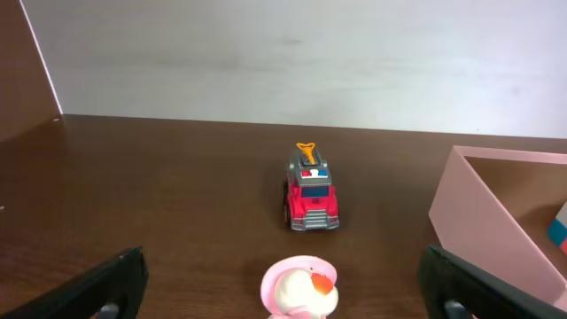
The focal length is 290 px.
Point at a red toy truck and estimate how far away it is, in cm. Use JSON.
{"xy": [310, 198], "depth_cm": 33.5}
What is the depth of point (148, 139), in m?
0.555
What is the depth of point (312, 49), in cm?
55.0
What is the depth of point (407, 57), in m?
0.543
